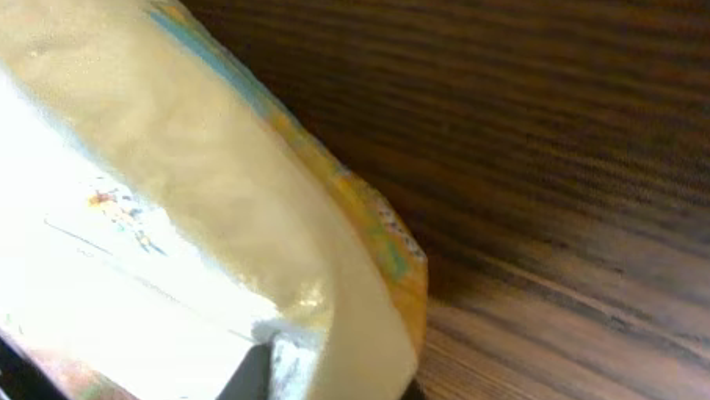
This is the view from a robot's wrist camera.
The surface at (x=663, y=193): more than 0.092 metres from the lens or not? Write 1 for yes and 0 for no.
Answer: 0
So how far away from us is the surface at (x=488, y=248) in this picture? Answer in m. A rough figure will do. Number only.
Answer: 0.09
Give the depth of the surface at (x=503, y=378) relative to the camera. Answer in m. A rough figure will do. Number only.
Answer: 0.10
